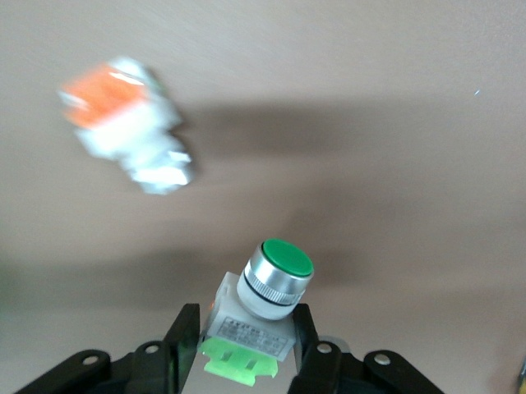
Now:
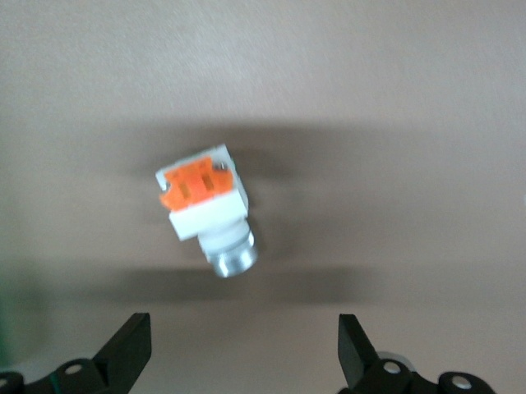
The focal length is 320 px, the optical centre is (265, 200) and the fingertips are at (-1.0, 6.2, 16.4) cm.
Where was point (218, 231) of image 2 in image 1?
[139, 147]
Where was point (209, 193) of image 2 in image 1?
[119, 105]
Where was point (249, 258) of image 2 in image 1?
[184, 177]
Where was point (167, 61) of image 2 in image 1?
out of view
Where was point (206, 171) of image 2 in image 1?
[114, 84]
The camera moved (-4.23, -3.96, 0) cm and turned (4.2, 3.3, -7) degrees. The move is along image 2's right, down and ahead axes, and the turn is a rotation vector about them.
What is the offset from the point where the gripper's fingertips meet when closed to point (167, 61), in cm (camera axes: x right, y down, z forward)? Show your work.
In image 1: out of view, so can't triangulate
Depth by eye: about 15.8 cm
Right of the camera = (x - centre x) * depth / focal length = (167 - 265) * 15.8 / 320 = -4.8 cm
Down from the camera = (y - centre y) * depth / focal length = (61 - 200) * 15.8 / 320 = -6.9 cm
Offset = (right, down, depth) - fingertips = (-4.8, -6.9, 15.8) - (-1.0, 6.2, 16.4) = (-3.8, -13.1, -0.6) cm
Would the fingertips close on that exact spot? no
